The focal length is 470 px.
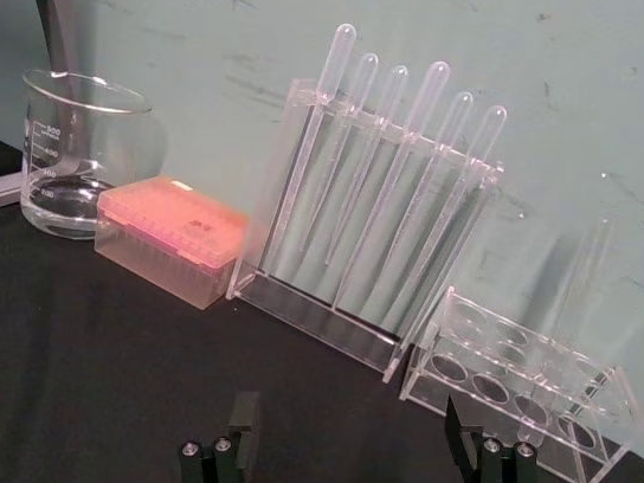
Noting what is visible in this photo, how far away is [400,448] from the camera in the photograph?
1.018 feet

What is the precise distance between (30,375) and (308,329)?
7.93 inches

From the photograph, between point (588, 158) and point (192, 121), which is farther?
point (192, 121)

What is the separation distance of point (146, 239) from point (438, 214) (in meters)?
0.23

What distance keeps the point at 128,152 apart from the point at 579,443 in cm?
43.5

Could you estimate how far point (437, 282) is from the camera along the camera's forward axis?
1.297ft

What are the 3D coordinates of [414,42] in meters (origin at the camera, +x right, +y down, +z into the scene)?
(0.069, -0.148, 0.349)

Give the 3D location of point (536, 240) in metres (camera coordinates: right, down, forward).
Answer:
(0.171, 0.000, 0.367)

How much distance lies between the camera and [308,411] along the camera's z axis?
31.3cm

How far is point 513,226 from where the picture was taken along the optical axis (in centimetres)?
36.9

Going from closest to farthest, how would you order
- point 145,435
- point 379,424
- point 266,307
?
point 145,435 → point 379,424 → point 266,307

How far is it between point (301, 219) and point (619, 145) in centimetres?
25.4

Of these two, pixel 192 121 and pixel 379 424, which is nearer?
pixel 379 424

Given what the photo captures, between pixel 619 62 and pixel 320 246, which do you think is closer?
pixel 619 62

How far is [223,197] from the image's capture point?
44.7 cm

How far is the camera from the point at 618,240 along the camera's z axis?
0.35 m

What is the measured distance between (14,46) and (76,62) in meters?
0.10

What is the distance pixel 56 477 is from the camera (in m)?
0.22

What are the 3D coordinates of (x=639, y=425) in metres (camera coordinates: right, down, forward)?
(0.235, 0.136, 0.332)

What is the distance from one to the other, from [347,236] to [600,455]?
10.70 inches

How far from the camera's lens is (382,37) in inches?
13.98

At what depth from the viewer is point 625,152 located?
326mm

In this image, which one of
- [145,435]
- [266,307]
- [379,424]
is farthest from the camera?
[266,307]
